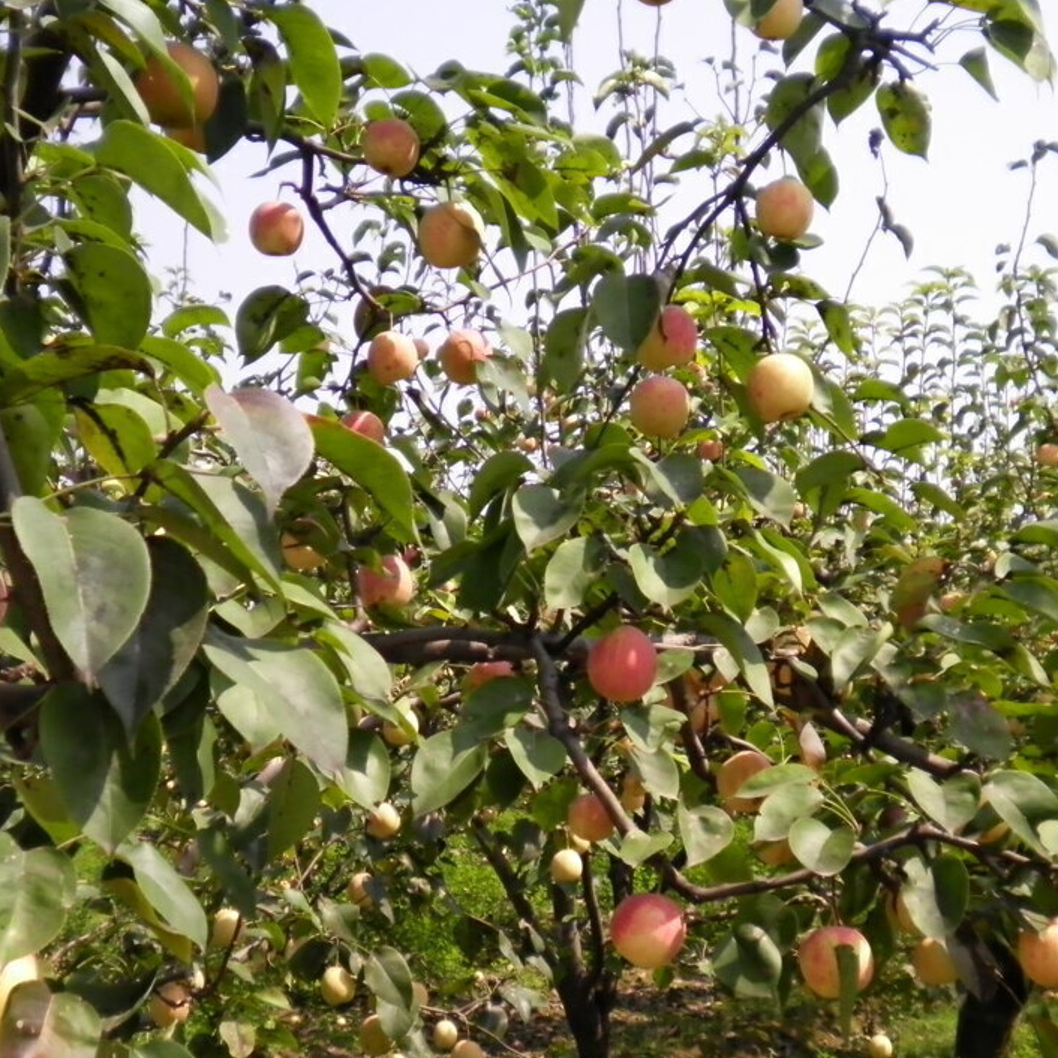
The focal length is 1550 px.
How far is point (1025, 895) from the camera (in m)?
1.26
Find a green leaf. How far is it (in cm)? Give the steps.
Position in the image: (159, 634)
Edges: (125, 730), (191, 553)
Size in the image = √((191 − 125)² + (730 − 553)²) = 189 px
True size ≈ 8.7 cm
Distance from the camera = focal length × true size / size in the image = 1550 × 8.7 / 189 = 71.3 cm
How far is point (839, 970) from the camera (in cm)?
121.4
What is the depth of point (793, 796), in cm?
119.4
